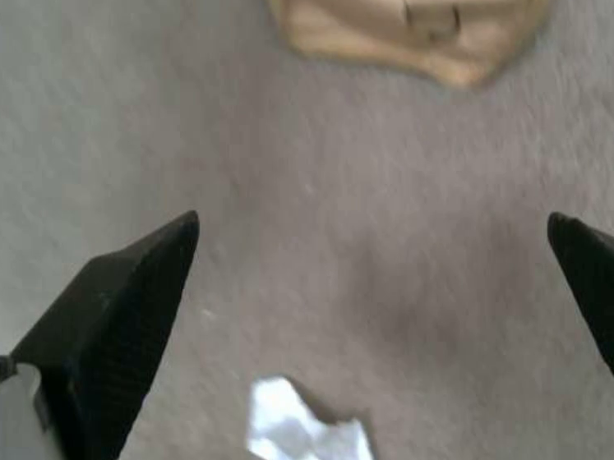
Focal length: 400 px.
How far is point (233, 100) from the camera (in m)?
0.27
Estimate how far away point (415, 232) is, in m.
0.25
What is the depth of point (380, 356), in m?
0.23
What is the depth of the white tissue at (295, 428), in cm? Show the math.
Actual size ≈ 6.9 cm
Edge pixels: (247, 428), (365, 428)
Size in pixels = 365 - 247 = 118 px
Depth = focal length × actual size / size in pixels = 400 × 6.9 / 118 = 23.4 cm
